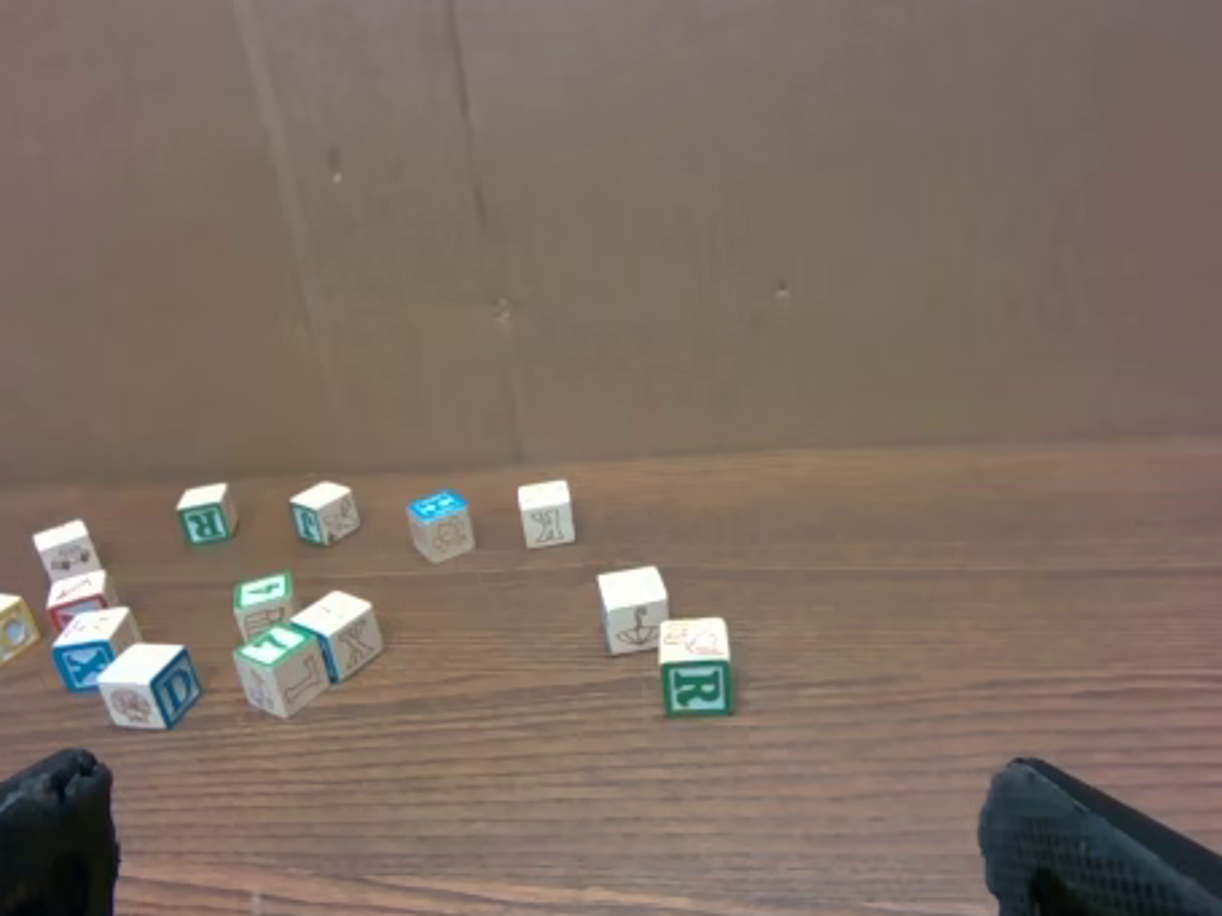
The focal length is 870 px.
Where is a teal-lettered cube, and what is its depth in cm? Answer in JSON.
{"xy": [694, 640], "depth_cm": 37.8}
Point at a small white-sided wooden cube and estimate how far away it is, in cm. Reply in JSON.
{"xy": [635, 592], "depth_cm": 41.9}
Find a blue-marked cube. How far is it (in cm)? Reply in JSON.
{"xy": [103, 632], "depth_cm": 45.3}
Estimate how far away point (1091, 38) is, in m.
0.491
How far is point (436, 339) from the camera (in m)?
0.637
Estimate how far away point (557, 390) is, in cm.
63.6
